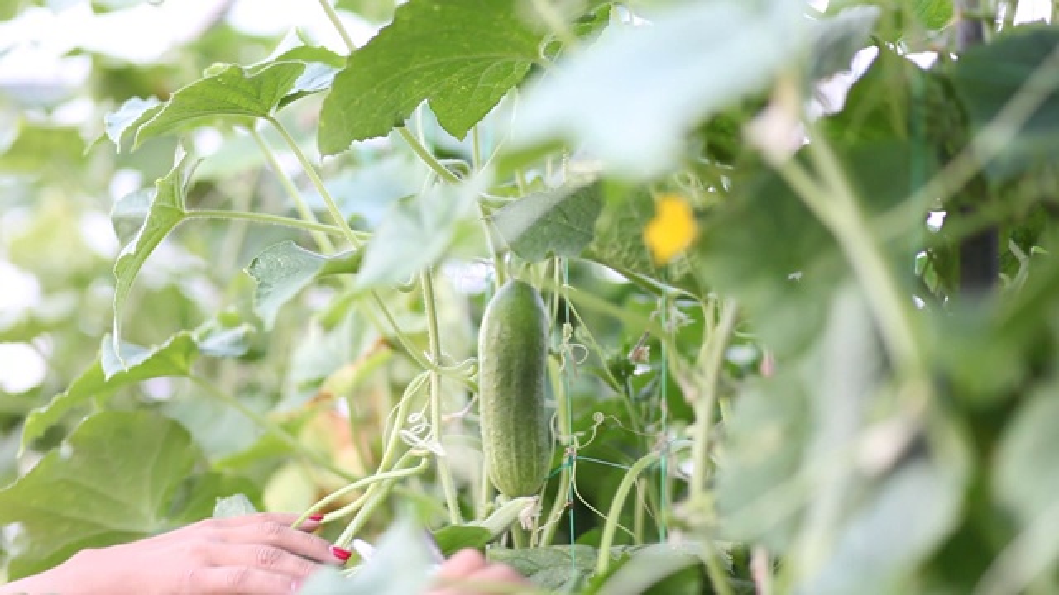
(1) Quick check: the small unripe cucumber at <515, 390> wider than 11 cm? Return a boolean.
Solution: false
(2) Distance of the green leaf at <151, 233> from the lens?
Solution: 138.6 cm
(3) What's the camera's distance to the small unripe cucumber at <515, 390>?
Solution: 134.0 cm
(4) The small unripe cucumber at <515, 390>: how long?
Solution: 14.4 cm
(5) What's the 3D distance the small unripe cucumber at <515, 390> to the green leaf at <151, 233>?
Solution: 27.9 cm
